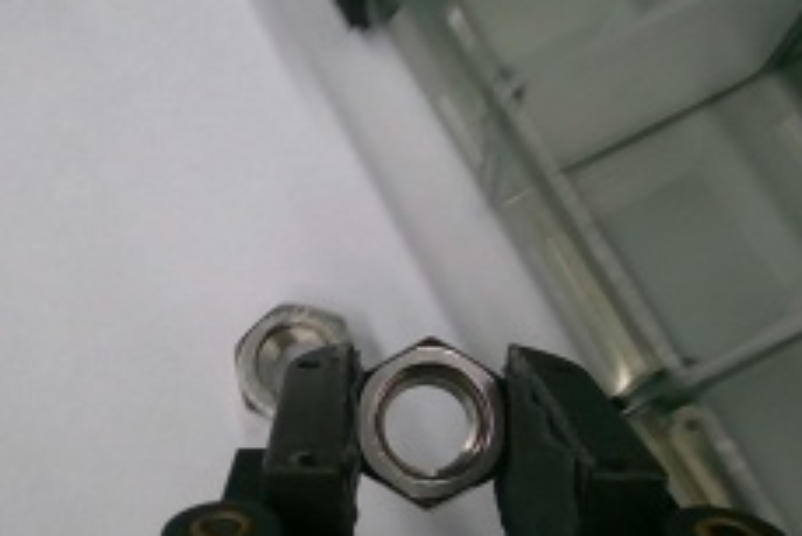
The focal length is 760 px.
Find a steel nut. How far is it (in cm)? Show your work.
Location: (299, 327)
Opposite edges: (242, 389), (323, 312)
Size in pixels = sqrt((323 - 242)**2 + (389 - 312)**2) = 112 px
True size ~ 2.0 cm
Distance = focal length * true size / size in pixels = 760 * 2.0 / 112 = 13.6 cm
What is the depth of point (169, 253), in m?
0.15
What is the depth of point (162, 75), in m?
0.16
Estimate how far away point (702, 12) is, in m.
0.12
